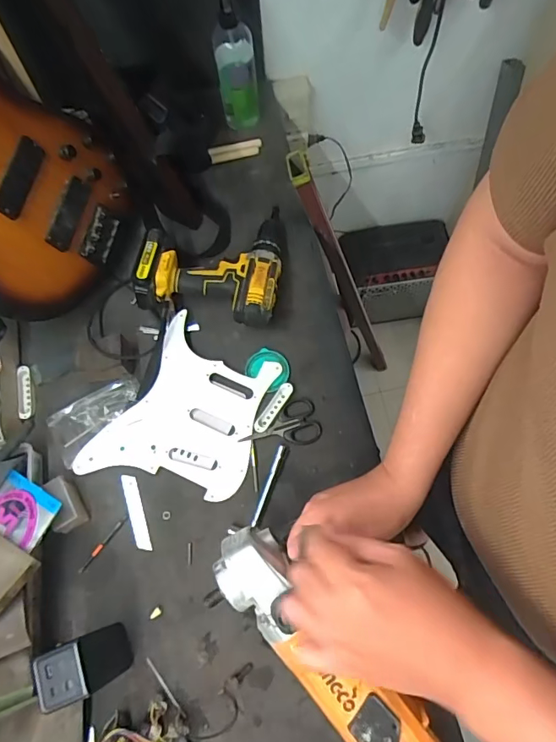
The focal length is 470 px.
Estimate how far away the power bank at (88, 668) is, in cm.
51.1
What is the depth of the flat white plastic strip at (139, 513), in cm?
63.1
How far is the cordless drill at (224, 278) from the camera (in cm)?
71.9
